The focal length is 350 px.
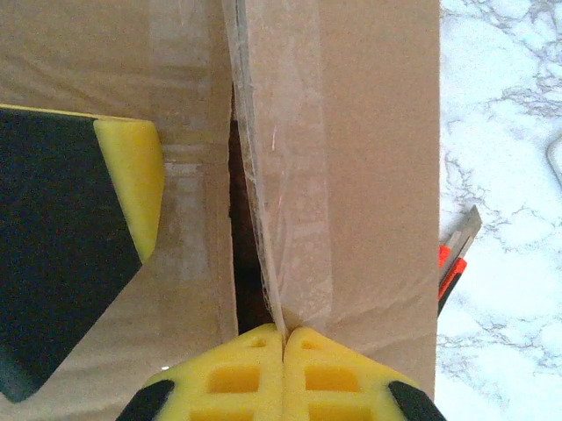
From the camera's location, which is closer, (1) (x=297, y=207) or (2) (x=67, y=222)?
(2) (x=67, y=222)

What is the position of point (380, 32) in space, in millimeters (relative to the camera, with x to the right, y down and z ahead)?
(29, -52, 98)

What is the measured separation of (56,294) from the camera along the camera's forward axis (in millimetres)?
67

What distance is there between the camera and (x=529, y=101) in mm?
311

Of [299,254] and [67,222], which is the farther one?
[299,254]

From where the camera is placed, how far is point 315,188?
0.310 feet

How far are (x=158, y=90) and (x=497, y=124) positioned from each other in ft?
1.021

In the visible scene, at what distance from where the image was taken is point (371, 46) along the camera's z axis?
0.319ft

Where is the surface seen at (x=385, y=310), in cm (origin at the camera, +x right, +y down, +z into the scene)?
(3.4, 3.1, 11.1)

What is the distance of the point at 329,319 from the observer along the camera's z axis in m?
0.102

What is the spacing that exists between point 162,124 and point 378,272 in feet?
0.258

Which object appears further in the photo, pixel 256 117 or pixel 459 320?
pixel 459 320

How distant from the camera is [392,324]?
11.3cm

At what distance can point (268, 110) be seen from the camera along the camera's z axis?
0.281 feet

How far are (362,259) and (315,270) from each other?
17mm

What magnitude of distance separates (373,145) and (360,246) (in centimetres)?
3.0

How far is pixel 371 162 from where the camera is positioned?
10.2 cm

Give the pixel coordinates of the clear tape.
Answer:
[298, 175]
